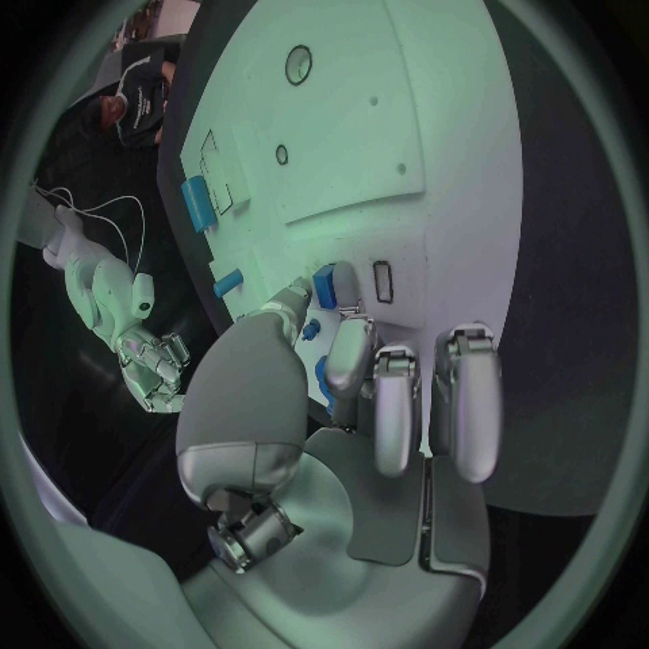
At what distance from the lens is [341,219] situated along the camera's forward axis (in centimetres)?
11.9

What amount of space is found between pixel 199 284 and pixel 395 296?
0.55 m

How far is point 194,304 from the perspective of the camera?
790 mm

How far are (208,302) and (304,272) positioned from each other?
45.4 centimetres

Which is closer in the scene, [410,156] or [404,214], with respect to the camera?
[410,156]

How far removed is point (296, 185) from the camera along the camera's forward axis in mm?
117

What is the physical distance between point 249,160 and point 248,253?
85mm

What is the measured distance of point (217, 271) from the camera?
10.46 inches

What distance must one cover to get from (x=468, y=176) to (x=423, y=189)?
1.00 inches

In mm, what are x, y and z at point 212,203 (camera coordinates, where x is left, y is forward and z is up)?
(144, 184, 122)

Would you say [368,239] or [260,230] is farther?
[260,230]

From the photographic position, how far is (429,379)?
0.14 meters

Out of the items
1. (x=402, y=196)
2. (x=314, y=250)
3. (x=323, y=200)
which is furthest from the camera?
(x=314, y=250)

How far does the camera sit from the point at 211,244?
26.4cm

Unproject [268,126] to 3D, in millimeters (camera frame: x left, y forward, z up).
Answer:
(46, 105, 122)

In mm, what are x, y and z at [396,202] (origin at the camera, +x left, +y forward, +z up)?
(-39, 93, 57)

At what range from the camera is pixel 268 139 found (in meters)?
0.11

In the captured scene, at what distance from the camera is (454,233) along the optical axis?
8.3cm

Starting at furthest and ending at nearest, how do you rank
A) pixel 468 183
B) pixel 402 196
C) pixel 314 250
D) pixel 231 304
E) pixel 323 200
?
pixel 231 304
pixel 314 250
pixel 323 200
pixel 402 196
pixel 468 183

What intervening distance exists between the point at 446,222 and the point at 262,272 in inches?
7.44

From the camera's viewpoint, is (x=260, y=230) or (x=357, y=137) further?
(x=260, y=230)

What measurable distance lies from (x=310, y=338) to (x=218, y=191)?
163mm

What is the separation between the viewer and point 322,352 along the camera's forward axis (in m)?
0.22
